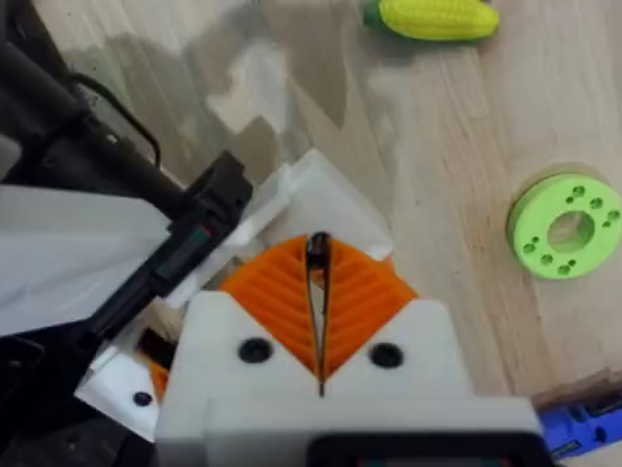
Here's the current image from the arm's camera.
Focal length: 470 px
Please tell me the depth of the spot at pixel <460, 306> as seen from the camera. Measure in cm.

Around 43.1 centimetres

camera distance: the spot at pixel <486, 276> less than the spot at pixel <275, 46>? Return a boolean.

False

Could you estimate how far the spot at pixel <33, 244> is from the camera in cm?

Around 13.6 centimetres

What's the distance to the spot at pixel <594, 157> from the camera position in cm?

Around 37.9 centimetres

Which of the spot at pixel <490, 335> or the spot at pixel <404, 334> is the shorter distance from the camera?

The spot at pixel <404, 334>

